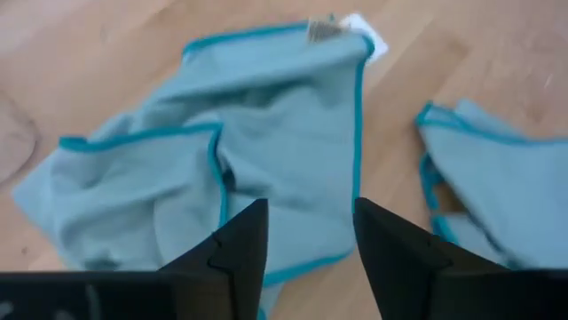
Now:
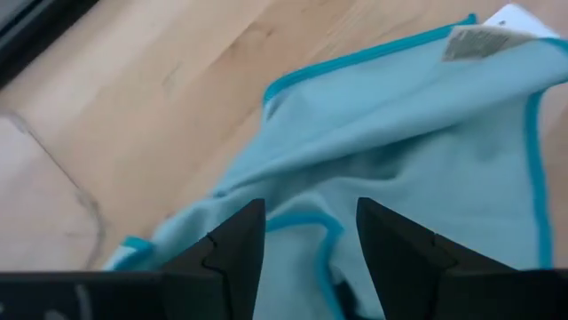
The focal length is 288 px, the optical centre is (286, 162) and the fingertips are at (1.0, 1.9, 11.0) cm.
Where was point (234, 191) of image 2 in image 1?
[156, 106]
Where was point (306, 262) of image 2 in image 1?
[202, 157]
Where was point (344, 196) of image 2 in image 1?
[233, 117]
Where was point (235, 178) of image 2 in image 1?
[158, 97]
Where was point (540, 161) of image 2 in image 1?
[361, 107]
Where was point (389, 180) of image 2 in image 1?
[264, 110]
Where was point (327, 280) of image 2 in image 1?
[217, 168]
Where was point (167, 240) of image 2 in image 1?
[101, 141]
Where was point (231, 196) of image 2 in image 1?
[153, 109]
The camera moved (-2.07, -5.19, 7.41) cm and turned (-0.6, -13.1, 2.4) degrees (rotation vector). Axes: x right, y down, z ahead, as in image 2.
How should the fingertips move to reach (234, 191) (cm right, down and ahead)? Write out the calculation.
Match in image 1: (156, 106)
Lens distortion: small
Without the rotation = (156, 106) rotated by (0.6, 13.1, -2.4) degrees = (227, 111)
Disparity in y = 111 - 191 = -80 px
Pixels from centre = 111 - 162 = -51 px
Depth = (focal length * move down - pixels from centre * move ahead) / disparity = (288 * (-5.19) - (-51) * 7.41) / (-80) = (-1494.72 - (-377.91)) / (-80) = -1116.81 / (-80) = 14.0 cm
Right of the camera = (x - centre x) * depth / focal length = (234 - 286) * 14.0 / 288 = -2.5 cm
Down from the camera = (y - centre y) * depth / focal length = (191 - 162) * 14.0 / 288 = 1.4 cm
Offset = (right, down, depth) - fingertips = (-2.5, 1.4, 14.0) - (1.0, 1.9, 11.0) = (-3.5, -0.5, 3.0) cm
If I closed now, would that point be between the fingertips? no
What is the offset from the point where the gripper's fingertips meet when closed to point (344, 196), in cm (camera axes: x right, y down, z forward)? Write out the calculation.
Match in image 1: (233, 117)
Lens distortion: small
Without the rotation = (233, 117) rotated by (0.6, 13.1, -2.4) degrees = (298, 116)
Disparity in y = 116 - 196 = -80 px
Pixels from centre = 116 - 162 = -46 px
Depth = (focal length * move down - pixels from centre * move ahead) / disparity = (288 * (-5.19) - (-46) * 7.41) / (-80) = (-1494.72 - (-340.86)) / (-80) = -1153.86 / (-80) = 14.4 cm
Right of the camera = (x - centre x) * depth / focal length = (344 - 286) * 14.4 / 288 = 2.9 cm
Down from the camera = (y - centre y) * depth / focal length = (196 - 162) * 14.4 / 288 = 1.7 cm
Offset = (right, down, depth) - fingertips = (2.9, 1.7, 14.4) - (1.0, 1.9, 11.0) = (1.9, -0.2, 3.4) cm
If I closed now, would that point be between the fingertips? no
